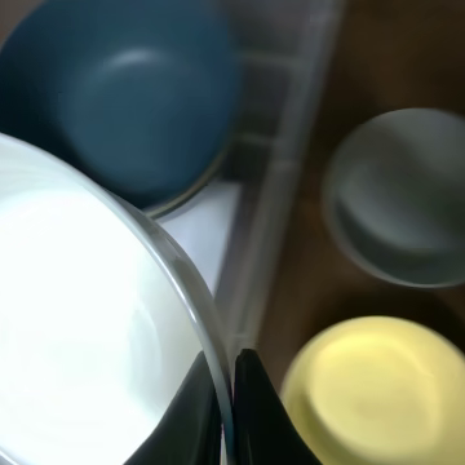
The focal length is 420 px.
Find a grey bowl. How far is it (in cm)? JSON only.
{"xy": [424, 193], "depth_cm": 31.3}
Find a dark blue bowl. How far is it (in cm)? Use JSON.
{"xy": [114, 83], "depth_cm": 32.4}
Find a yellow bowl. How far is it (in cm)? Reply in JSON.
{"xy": [386, 401], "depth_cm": 28.7}
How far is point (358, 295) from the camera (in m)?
0.305
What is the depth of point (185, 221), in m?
0.329
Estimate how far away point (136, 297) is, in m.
0.114
